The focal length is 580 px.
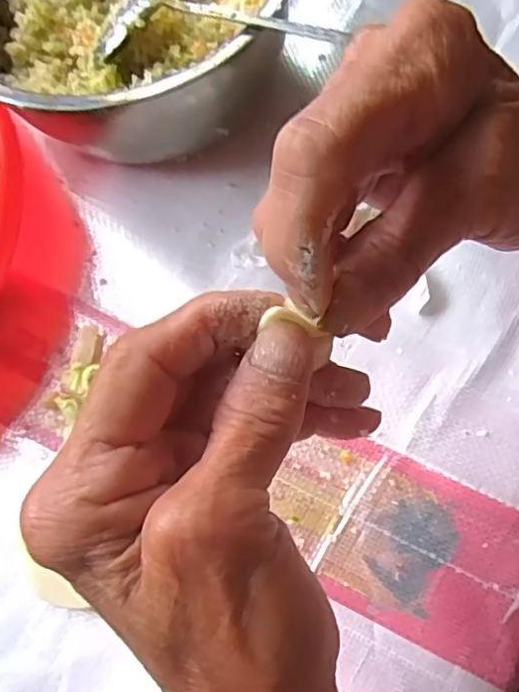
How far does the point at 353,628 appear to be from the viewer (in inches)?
9.40

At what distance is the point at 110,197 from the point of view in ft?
1.19

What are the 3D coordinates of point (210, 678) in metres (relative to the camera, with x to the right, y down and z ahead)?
(-0.011, 0.075, 0.125)

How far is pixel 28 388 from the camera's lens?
0.32 metres

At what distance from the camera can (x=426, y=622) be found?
0.756 ft

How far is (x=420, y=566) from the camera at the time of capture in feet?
0.79

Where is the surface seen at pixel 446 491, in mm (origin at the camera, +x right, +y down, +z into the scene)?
(87, 69, 252)

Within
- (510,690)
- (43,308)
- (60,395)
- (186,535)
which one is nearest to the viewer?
(186,535)

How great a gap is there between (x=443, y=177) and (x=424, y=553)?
0.17 meters

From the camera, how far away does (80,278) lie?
0.35 meters

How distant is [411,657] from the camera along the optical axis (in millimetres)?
228

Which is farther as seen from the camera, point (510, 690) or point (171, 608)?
point (510, 690)

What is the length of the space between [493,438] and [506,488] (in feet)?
0.08

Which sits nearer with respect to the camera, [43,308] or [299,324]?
[299,324]

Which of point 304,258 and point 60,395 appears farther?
point 60,395

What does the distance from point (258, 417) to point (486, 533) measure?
6.06 inches

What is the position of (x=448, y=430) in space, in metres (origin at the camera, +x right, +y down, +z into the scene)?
(0.092, 0.042, 0.265)

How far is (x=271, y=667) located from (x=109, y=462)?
5.9cm

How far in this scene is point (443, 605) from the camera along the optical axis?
0.759ft

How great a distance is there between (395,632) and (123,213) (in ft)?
0.86

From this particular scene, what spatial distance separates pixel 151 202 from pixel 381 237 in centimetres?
22.0

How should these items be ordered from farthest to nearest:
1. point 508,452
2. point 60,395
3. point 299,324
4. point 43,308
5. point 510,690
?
point 43,308, point 60,395, point 508,452, point 510,690, point 299,324

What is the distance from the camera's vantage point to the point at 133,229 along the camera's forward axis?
0.35m
